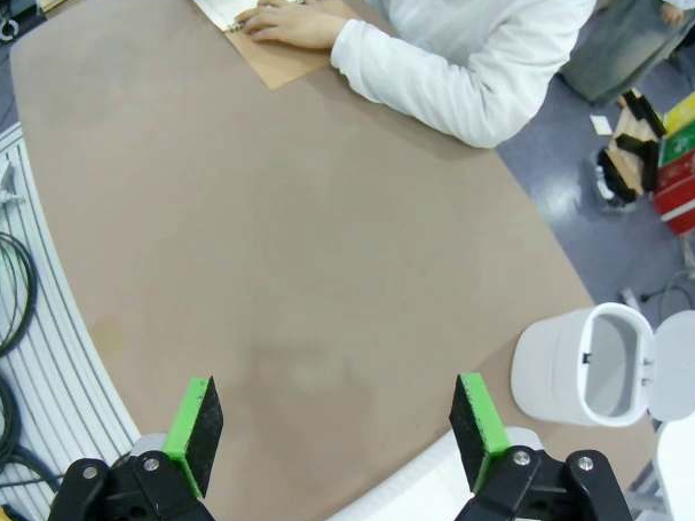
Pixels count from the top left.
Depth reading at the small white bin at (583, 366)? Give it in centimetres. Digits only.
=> 36.6
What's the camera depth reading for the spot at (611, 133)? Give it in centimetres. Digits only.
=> 181.5
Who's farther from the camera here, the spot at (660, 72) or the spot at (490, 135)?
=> spot at (660, 72)
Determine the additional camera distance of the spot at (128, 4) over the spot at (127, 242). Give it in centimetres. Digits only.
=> 9.8
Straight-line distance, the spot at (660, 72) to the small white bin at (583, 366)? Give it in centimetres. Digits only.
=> 306.1
